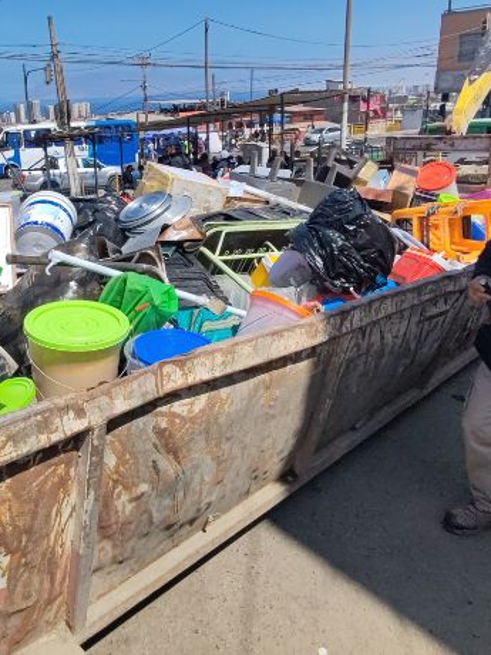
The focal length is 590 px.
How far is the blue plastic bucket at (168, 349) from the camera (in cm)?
247.3
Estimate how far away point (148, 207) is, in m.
4.270
